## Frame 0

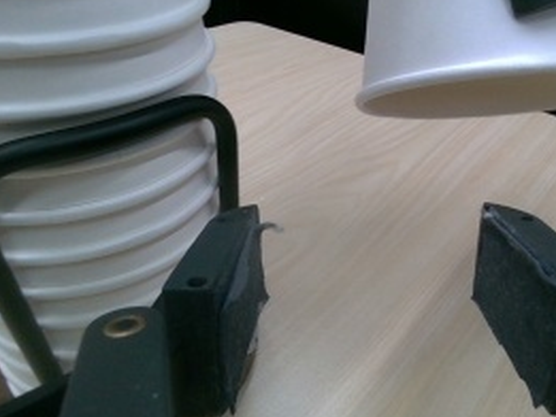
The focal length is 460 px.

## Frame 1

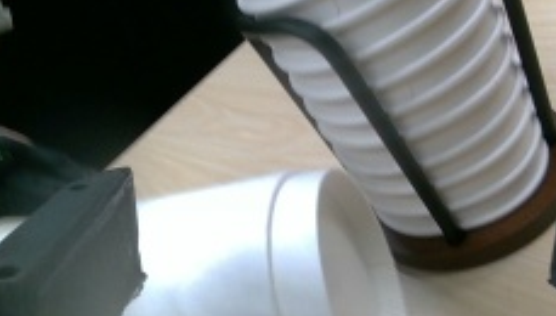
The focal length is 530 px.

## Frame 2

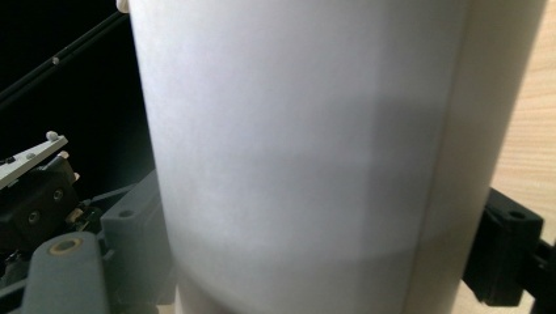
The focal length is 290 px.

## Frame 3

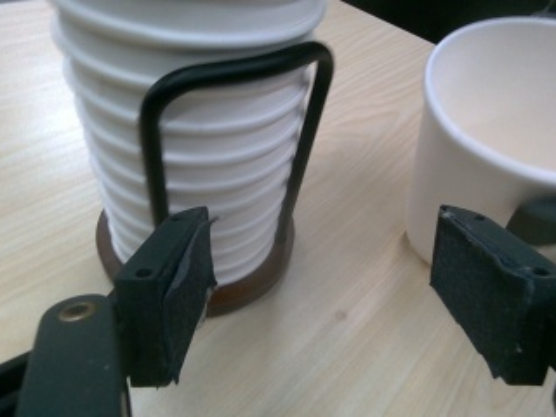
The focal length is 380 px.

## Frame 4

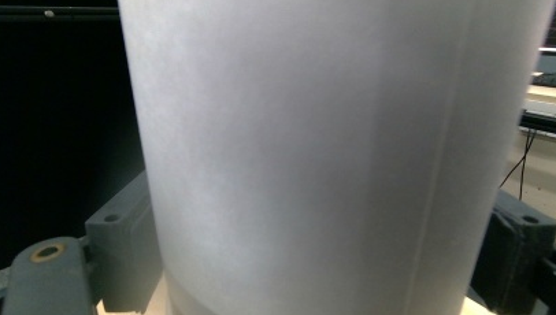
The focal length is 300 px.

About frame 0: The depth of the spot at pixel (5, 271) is 4.5 inches.
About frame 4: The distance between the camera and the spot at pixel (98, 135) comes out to 41.5 inches.
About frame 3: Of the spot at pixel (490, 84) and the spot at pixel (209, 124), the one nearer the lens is the spot at pixel (209, 124).
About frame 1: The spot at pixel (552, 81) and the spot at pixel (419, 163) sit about 5.1 inches from each other.
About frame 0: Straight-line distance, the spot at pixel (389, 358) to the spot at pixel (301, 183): 5.7 inches.
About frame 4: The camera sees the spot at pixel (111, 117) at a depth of 42.2 inches.
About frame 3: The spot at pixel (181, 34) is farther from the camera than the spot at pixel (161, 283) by 1.0 inches.
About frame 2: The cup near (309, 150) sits 1.8 inches from the camera.
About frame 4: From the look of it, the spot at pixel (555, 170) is 47.9 inches from the camera.
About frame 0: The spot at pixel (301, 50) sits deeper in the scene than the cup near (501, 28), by 17.6 inches.
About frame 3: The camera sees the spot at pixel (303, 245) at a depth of 8.8 inches.
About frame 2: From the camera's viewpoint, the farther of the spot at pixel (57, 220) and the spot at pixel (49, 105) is the spot at pixel (49, 105).
